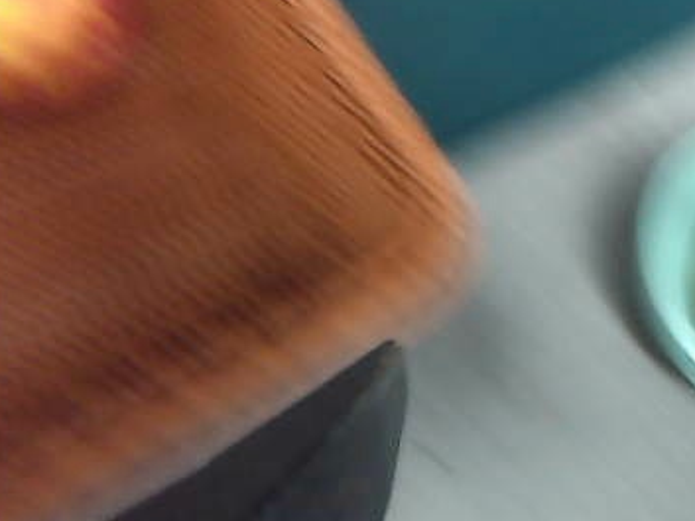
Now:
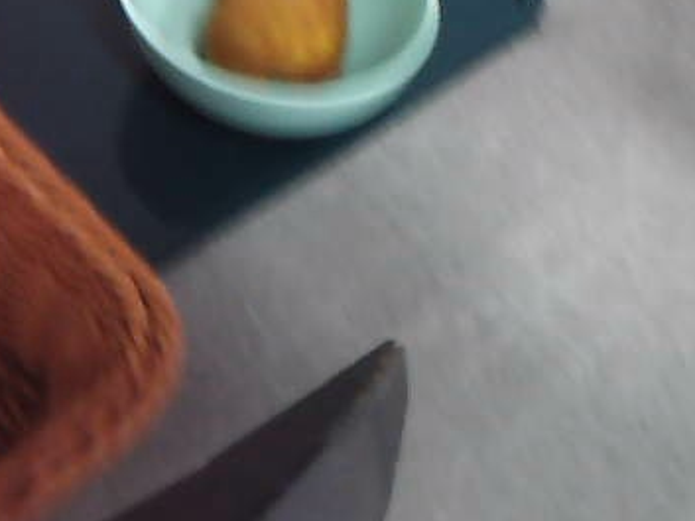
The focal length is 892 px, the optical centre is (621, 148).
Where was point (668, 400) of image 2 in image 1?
out of view
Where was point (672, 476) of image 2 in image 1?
out of view
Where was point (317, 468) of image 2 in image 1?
on the gripper
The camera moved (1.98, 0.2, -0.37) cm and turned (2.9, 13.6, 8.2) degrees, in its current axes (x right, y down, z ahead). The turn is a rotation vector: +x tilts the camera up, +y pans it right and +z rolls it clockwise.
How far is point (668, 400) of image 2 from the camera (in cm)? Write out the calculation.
Same point in image 1: out of view, so can't triangulate
Depth ≈ 38.7 cm
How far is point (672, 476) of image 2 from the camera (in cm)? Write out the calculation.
Same point in image 1: out of view, so can't triangulate
Depth ≈ 36.8 cm
